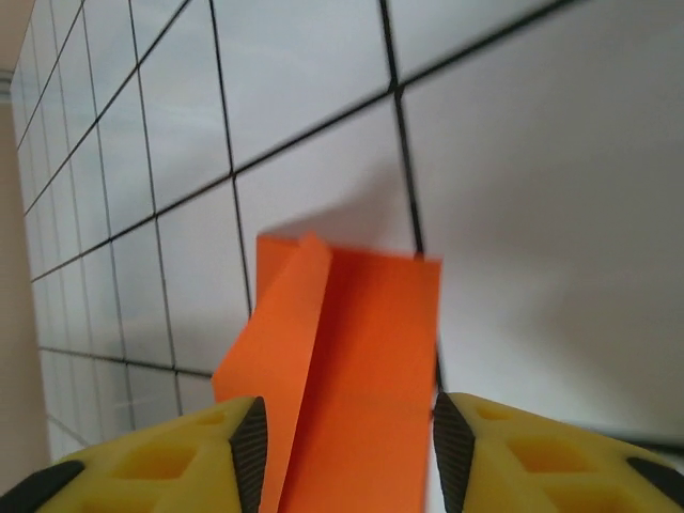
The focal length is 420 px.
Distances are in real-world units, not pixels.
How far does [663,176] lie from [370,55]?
0.298 feet

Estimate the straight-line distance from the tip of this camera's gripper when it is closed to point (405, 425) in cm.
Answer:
5.1

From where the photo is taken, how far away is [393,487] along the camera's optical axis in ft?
0.464

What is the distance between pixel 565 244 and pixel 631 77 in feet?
0.122

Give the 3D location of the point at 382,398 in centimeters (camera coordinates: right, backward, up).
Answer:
(1.4, -14.3, -4.6)

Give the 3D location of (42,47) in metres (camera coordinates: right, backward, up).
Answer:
(-0.335, -0.468, 0.239)

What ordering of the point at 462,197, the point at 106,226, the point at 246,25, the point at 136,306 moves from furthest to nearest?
the point at 106,226 → the point at 136,306 → the point at 246,25 → the point at 462,197

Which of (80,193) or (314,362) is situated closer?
(314,362)

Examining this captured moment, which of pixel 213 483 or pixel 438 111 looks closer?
pixel 213 483

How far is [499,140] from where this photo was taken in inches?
4.26

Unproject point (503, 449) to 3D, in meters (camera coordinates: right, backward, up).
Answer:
(0.026, -0.066, -0.030)

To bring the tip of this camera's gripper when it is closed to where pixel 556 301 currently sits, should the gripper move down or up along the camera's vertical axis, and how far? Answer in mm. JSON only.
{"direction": "up", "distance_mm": 25}

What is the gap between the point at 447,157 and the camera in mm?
119

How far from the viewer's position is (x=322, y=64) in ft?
0.499

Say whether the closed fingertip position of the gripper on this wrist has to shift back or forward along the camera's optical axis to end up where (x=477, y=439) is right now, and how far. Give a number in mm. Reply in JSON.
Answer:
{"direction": "back", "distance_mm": 22}

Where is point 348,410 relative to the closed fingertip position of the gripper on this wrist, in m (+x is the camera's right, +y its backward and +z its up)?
(0.001, -0.061, -0.020)

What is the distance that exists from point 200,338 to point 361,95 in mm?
164

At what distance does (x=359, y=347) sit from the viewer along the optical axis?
5.80 inches

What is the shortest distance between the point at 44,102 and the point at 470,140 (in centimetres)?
54.6

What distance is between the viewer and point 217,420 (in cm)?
7.8

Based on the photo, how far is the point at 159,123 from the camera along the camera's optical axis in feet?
0.842

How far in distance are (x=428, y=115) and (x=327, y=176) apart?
46 millimetres

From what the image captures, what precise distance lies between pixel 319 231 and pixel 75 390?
0.463m

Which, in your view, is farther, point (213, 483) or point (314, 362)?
point (314, 362)

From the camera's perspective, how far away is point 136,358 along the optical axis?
32.0 cm

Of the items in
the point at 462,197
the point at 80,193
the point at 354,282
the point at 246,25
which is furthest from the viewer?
the point at 80,193

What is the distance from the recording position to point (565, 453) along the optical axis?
70 millimetres
